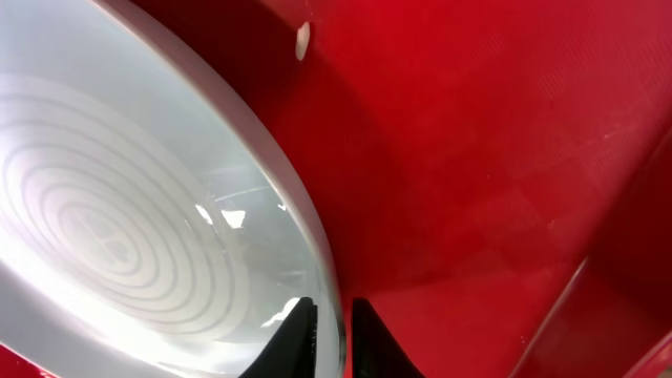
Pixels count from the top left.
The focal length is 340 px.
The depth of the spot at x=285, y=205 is 8.8 cm.
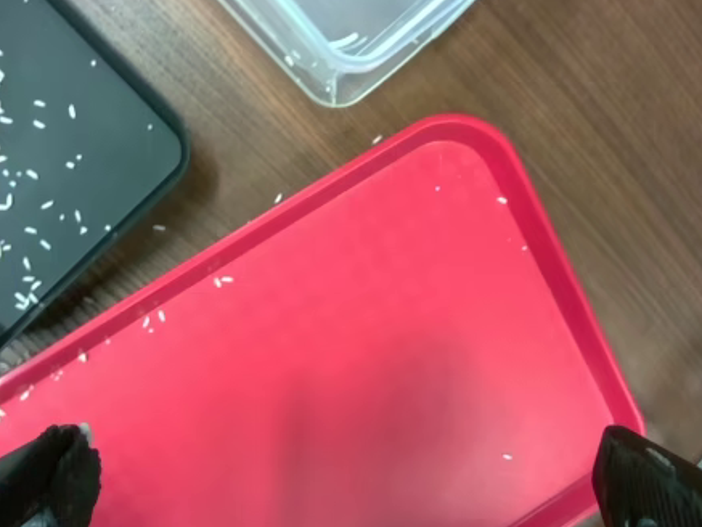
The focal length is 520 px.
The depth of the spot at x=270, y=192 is 31.3 cm.
